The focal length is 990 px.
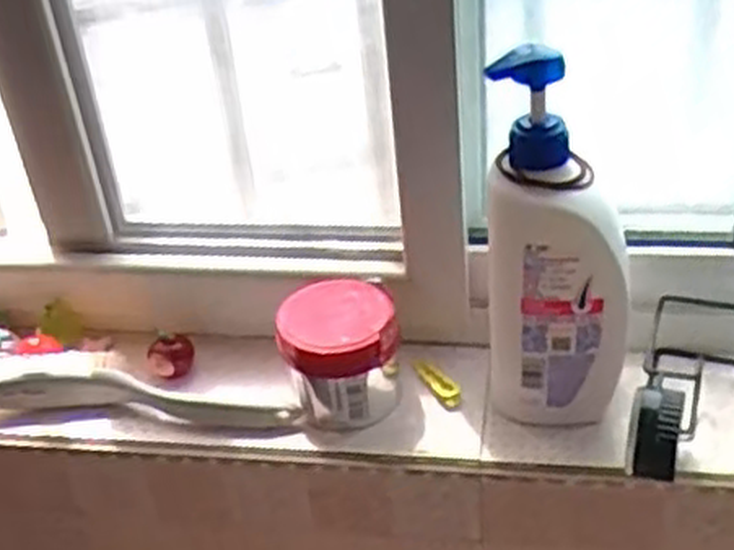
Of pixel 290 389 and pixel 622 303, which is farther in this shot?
pixel 290 389

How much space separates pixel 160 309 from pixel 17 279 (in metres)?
0.112

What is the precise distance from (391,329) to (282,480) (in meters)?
0.129

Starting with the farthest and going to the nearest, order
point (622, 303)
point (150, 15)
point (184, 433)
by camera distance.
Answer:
point (150, 15), point (184, 433), point (622, 303)

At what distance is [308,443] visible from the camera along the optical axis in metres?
0.671

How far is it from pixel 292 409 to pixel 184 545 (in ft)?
0.463

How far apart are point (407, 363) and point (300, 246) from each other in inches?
4.51

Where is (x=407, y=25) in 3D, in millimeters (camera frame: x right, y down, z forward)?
(34, -206, 820)

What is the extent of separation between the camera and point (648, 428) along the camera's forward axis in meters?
0.589

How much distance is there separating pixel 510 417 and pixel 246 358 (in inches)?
8.06

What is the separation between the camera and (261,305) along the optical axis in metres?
0.739

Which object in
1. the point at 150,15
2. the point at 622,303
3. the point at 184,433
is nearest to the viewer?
the point at 622,303

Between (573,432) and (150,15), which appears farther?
(150,15)

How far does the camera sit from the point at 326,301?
669 millimetres

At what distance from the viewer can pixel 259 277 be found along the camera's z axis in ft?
2.399

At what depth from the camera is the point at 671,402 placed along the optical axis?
60.1 cm

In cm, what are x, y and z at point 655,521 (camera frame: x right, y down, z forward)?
(18.7, 16.0, 64.3)

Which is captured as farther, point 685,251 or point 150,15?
point 150,15

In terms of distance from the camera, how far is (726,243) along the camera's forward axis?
2.205ft

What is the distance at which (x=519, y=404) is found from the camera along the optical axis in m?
0.658

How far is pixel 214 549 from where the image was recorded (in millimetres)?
723

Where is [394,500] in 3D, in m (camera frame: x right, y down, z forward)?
(0.019, 0.152, 0.671)

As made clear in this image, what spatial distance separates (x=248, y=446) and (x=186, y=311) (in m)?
0.133
